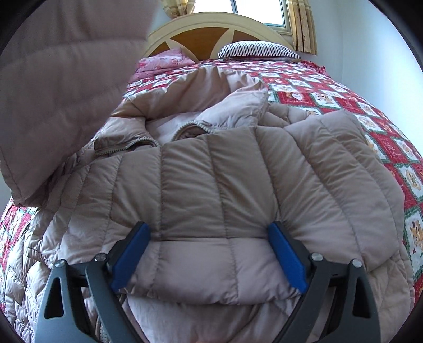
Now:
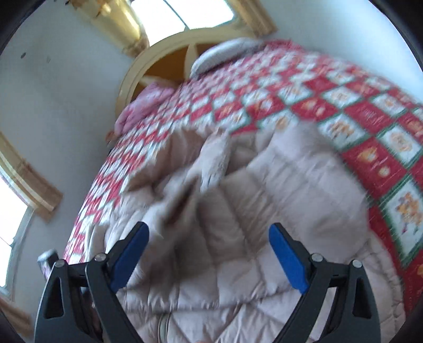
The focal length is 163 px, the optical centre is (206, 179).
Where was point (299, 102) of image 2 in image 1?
[329, 108]
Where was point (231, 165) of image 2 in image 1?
[263, 120]
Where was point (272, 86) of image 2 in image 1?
[303, 87]
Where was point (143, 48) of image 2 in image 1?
[185, 12]
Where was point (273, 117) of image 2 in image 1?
[303, 108]
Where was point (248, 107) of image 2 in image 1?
[277, 91]
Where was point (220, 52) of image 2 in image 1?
[257, 45]
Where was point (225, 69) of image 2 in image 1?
[254, 63]
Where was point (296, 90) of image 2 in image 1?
[328, 99]
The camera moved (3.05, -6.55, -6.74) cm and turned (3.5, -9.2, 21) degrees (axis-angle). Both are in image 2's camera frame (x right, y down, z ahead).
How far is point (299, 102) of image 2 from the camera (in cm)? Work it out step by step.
Same point in image 1: (329, 108)
Lens distortion: too large to triangulate
Estimated depth ≈ 30.1 cm
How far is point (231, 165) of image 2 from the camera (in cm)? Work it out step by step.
Same point in image 1: (263, 120)
Lens distortion: too large to triangulate
Estimated depth ≈ 24.0 cm
